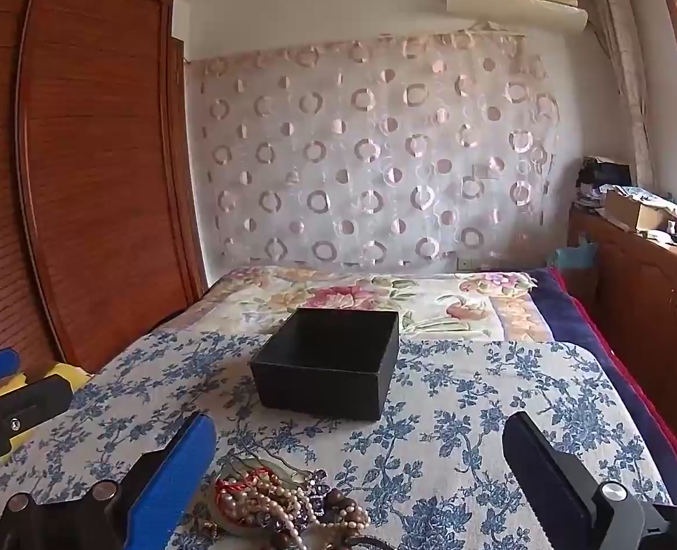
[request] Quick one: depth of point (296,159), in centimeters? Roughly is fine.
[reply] about 215 cm
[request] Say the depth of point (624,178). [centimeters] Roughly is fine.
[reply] about 152 cm
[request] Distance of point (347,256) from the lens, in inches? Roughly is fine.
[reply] about 90 in
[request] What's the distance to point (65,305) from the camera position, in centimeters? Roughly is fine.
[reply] about 81 cm
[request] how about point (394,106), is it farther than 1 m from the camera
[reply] yes
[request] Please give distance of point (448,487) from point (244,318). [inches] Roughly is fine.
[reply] about 42 in
